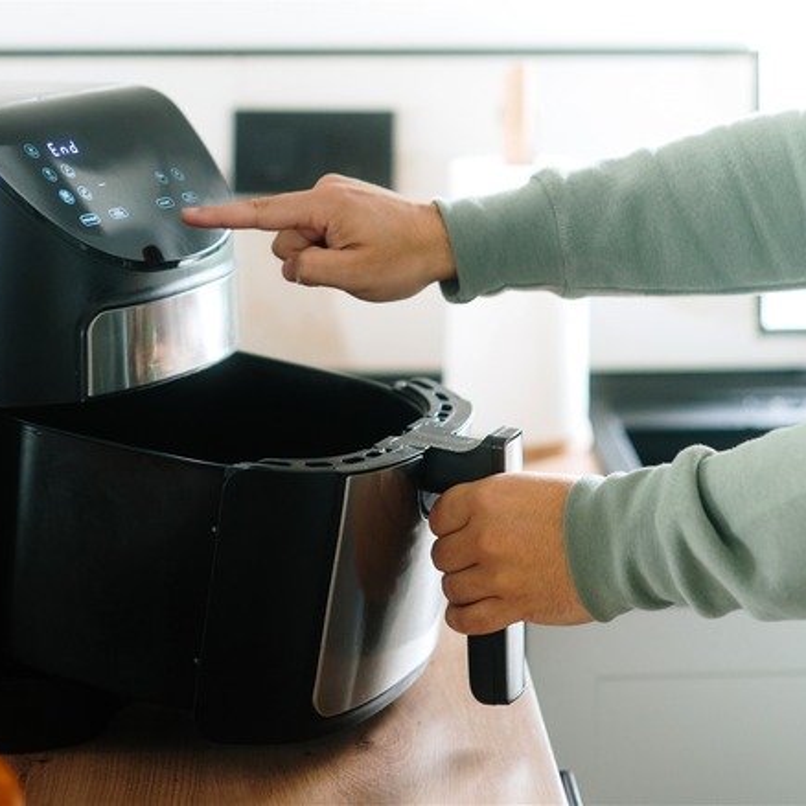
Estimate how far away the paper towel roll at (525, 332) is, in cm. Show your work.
Opposite edges: (531, 163), (531, 452)
Actual size ≈ 25.7 cm
Apparent size = 452 − 163 = 289 px
Focal length ≈ 1650 px
Depth = focal length × actual size ÷ apparent size = 1650 × 25.7 ÷ 289 = 146.7 cm
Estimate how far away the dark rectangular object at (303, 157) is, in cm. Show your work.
Opposite edges: (232, 152), (394, 152)
Actual size ≈ 15.9 cm
Apparent size = 394 − 232 = 162 px
Depth = focal length × actual size ÷ apparent size = 1650 × 15.9 ÷ 162 = 161.9 cm
